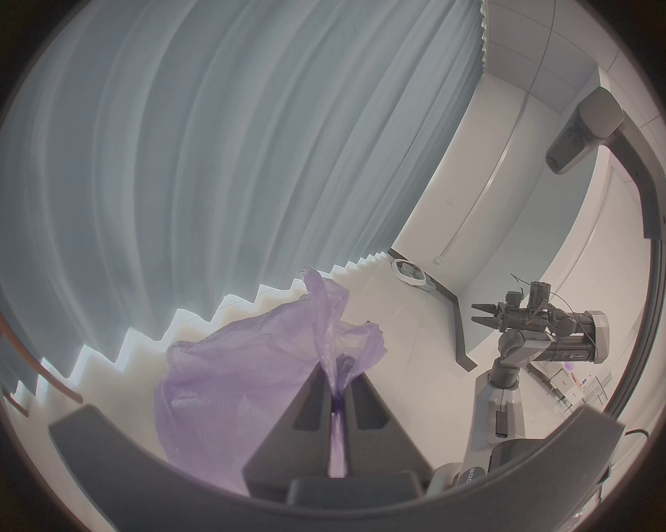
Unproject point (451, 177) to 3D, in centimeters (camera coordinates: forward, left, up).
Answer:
(172.1, -135.1, 102.4)

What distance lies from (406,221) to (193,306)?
84.49 inches

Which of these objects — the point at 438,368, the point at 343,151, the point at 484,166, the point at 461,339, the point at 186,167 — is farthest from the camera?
the point at 484,166

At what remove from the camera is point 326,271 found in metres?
1.246

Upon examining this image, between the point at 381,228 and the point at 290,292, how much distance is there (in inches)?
38.92

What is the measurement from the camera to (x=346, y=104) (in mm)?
483

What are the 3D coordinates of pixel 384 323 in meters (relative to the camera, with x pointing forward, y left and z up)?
(1.095, -0.324, -0.364)

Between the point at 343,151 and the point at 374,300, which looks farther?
the point at 374,300

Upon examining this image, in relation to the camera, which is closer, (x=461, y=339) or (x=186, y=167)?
(x=186, y=167)

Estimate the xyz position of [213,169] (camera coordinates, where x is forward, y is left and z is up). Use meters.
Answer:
(0.333, 0.276, 0.223)

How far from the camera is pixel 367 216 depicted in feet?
3.945

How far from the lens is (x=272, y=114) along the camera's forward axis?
38.9cm

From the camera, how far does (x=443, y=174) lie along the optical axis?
1.754 metres

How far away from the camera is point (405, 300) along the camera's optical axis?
1473 mm

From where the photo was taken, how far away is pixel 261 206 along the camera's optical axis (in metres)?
0.550

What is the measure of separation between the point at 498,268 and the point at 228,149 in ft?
6.881

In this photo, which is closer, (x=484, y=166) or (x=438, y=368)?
(x=438, y=368)

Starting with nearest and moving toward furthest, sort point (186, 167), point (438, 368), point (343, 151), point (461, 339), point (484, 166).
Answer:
point (186, 167)
point (343, 151)
point (438, 368)
point (461, 339)
point (484, 166)

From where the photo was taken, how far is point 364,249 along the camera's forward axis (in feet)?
4.958

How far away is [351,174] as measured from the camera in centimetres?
77.2

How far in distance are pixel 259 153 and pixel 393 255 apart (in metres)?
2.095

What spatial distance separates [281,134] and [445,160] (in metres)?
2.109

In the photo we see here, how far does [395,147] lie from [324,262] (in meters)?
0.825
